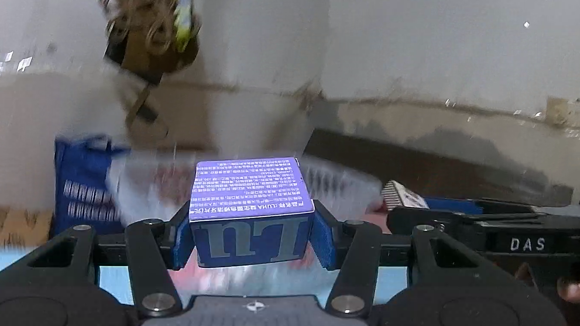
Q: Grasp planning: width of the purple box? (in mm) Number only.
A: 52
